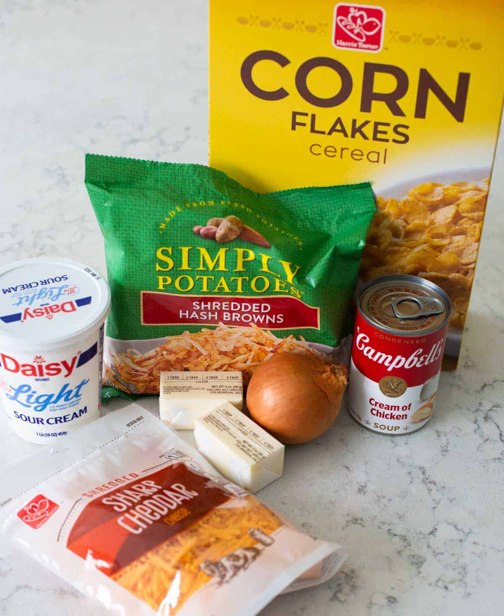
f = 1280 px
Prompt: What's the camera's distance to the yellow onion at column 296, row 396 in inches?
Response: 34.8

Prompt: What is the Euclidean distance between the stick of butter at column 239, row 448 and the campbell's soup can at column 397, row 353 in inches?
Response: 4.9

Prompt: Where along the depth axis is the point at column 350, row 133, counting from the camera in inches?
Response: 35.4

Prompt: Report the depth value at the green potato bag at column 221, row 270. Use inches.
Response: 36.0

Prompt: I want to know how far the stick of butter at column 239, row 448 is from the camera. Use inches.
Response: 34.3

